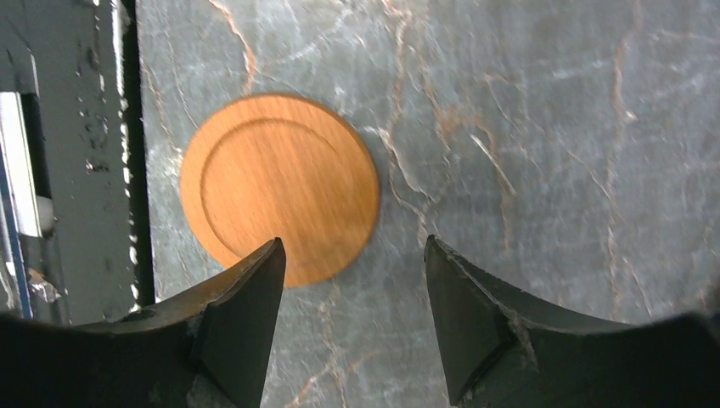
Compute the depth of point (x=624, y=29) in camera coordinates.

0.145 m

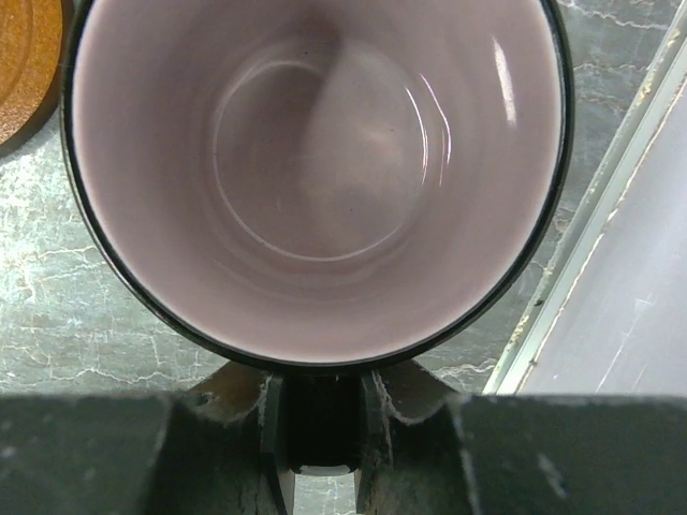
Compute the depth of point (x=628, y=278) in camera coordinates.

0.227 m

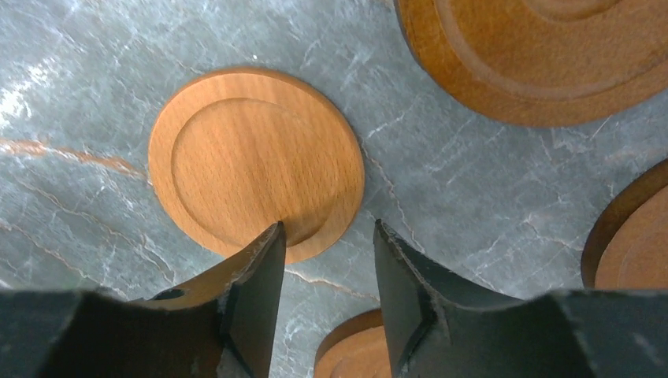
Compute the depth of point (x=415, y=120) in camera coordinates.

0.132 m

